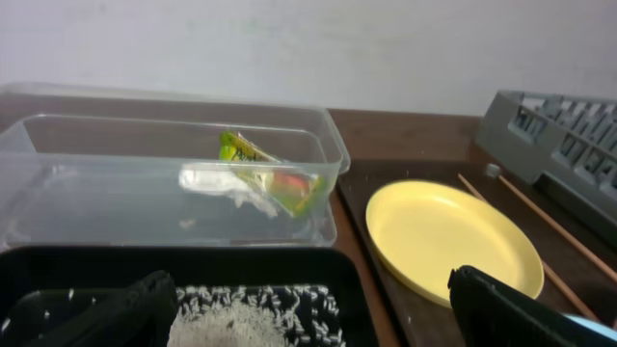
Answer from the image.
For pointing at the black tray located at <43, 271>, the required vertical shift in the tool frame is down.
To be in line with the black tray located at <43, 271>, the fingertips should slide 20.1 cm left.
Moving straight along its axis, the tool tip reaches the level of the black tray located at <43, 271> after 10.6 cm.
